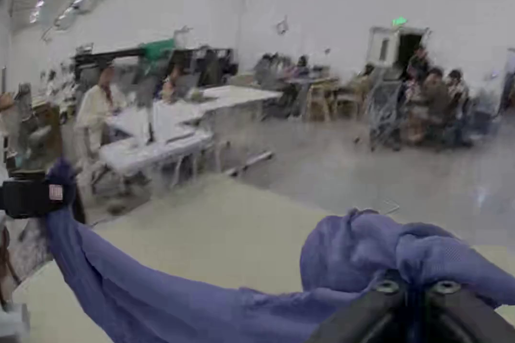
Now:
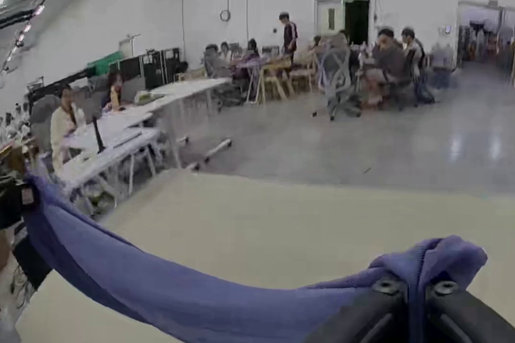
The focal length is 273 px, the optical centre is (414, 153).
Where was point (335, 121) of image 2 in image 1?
[375, 152]
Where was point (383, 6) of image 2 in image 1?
[435, 44]
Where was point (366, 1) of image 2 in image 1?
[419, 36]
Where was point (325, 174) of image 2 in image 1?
[360, 203]
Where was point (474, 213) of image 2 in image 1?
[503, 267]
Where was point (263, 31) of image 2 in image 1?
[316, 49]
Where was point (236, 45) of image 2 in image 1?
[288, 59]
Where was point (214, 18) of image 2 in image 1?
[271, 27]
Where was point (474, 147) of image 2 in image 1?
[506, 197]
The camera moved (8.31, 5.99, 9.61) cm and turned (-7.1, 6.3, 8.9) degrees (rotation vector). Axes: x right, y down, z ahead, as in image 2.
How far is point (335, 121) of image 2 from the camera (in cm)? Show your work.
Match in image 1: (375, 152)
Lens distortion: small
Without the rotation = (375, 152) rotated by (7.1, -6.3, -8.9) degrees = (341, 126)
Disparity in x = 341 − 335 = 6 px, too small to triangulate
Depth ≈ 362.5 cm
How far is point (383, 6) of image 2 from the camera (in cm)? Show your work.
Match in image 1: (435, 44)
Lens distortion: too large to triangulate
Depth ≈ 594.2 cm
